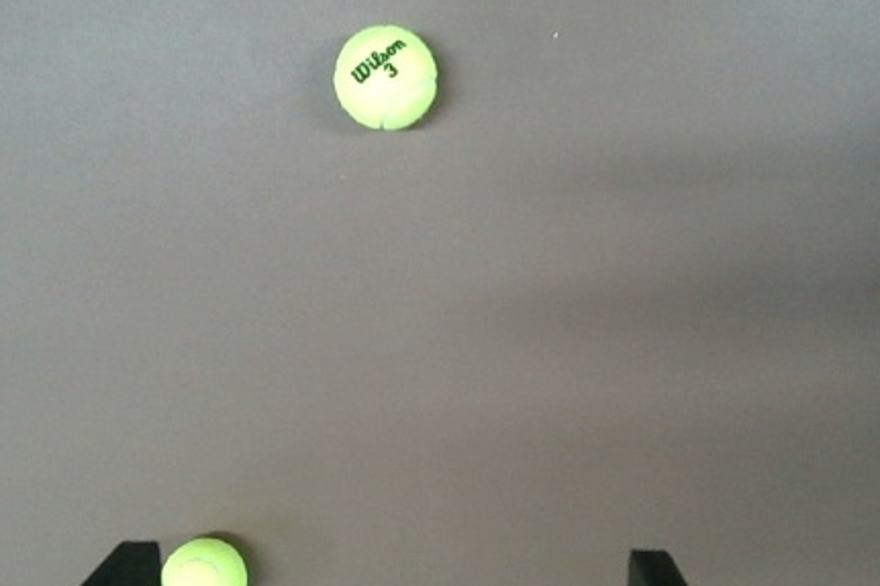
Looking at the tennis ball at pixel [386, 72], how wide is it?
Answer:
~2.6 in
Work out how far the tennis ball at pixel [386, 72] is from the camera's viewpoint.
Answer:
~20.0 in
